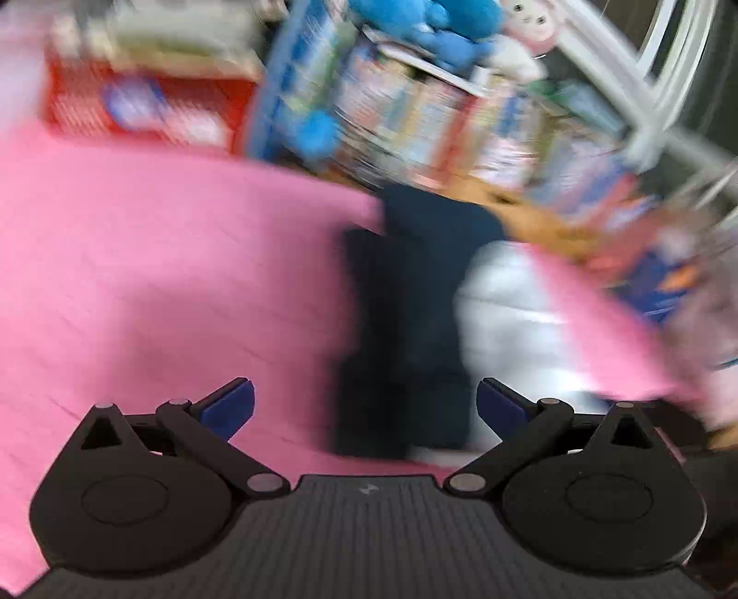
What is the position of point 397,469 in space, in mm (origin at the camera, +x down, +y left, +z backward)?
(101, -17, -187)

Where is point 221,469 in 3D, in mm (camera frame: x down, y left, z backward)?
(36, 31, -63)

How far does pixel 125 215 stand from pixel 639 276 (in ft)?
2.971

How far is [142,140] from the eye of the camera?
386 millimetres

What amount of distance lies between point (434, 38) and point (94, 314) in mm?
599

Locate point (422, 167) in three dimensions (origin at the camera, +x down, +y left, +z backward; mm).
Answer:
(-239, -98, -588)

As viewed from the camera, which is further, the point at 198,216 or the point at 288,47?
the point at 288,47

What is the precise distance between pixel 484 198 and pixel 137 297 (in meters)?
0.598

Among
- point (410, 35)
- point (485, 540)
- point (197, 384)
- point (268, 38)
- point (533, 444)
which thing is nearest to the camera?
point (485, 540)

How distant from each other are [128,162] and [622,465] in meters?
0.499

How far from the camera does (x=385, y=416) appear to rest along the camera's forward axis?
205 mm

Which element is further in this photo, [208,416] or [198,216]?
[198,216]

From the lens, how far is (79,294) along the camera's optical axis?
177mm

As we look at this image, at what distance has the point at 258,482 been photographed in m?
0.060

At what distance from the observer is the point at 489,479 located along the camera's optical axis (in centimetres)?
6.0

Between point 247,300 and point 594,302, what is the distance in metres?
0.685

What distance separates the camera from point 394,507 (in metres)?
0.054

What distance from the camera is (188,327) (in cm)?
20.4

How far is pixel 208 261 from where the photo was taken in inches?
10.25

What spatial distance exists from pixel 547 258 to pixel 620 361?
296 mm

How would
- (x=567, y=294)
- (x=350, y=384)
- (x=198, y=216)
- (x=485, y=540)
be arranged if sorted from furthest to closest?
(x=567, y=294), (x=198, y=216), (x=350, y=384), (x=485, y=540)

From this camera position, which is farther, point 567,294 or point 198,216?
point 567,294

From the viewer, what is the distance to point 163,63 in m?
0.285
